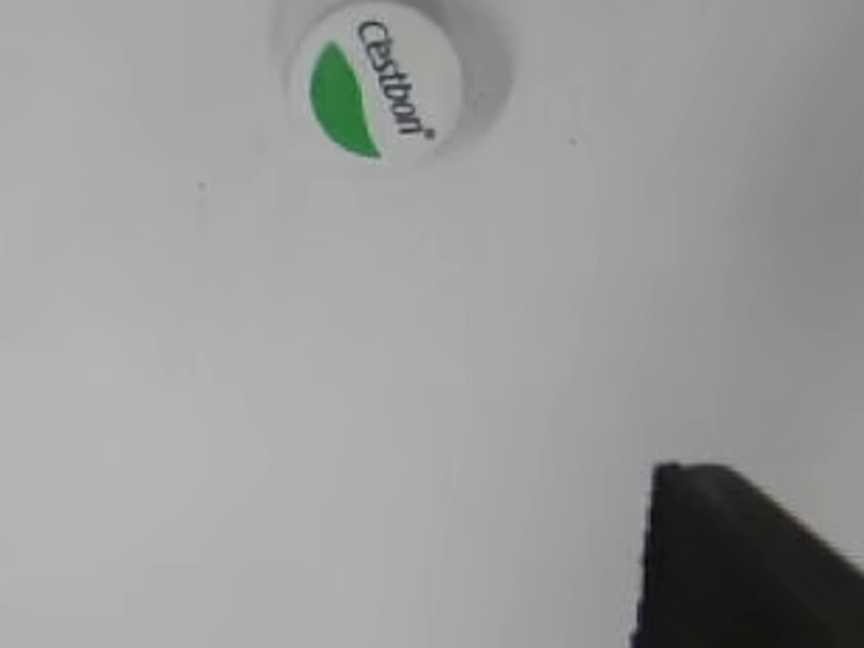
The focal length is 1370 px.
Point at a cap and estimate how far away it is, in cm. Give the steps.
Location: (380, 82)
Opposite edges: (339, 9), (423, 155)
Span in the image = √((423 − 339)² + (155 − 9)²) = 168 px
True span ≈ 2.8 cm
Depth = focal length × true span / span in the image = 1370 × 2.8 / 168 = 22.8 cm
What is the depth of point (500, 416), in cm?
25.1
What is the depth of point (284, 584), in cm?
26.1
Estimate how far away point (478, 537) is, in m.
0.257
